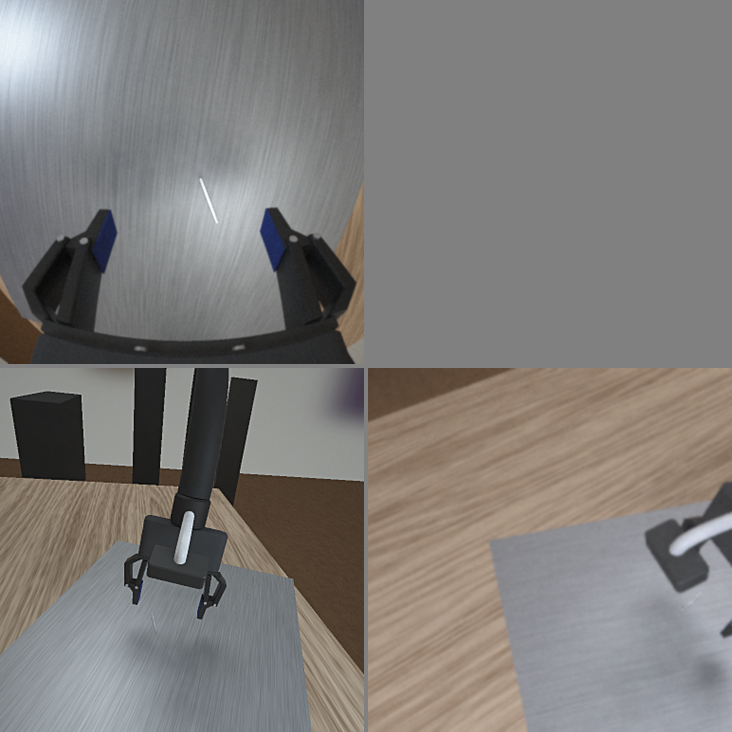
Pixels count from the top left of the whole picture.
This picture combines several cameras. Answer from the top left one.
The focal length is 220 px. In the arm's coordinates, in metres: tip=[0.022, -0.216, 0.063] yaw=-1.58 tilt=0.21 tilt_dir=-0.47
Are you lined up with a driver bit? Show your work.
Driver bit: pixel (208, 200)
Spot straight below the gripper: (182, 194)
Error right in the image ~ 0.020 m
Error up in the image ~ -0.004 m
Image right, in the arm's axes = (cos(yaw), sin(yaw)) = (cos(-1.58), sin(-1.58)) = (-0.009, -1.000)
Image up, in the arm's axes = (-sin(yaw), cos(yaw)) = (1.000, -0.009)
Move = error right * image right + error up * image up = 0.020 * (-0.009, -1.000) + (-0.004) * (1.000, -0.009) = (-0.004, -0.020) m
Target = tip + move = (0.022, -0.216) + (-0.004, -0.020) = (0.018, -0.236) m
Length of the move = sqrt((-0.004)**2 + (-0.020)**2) = 0.02040 m
Lined up (within 0.02 m)? 0.02040 >= 0.02, so no
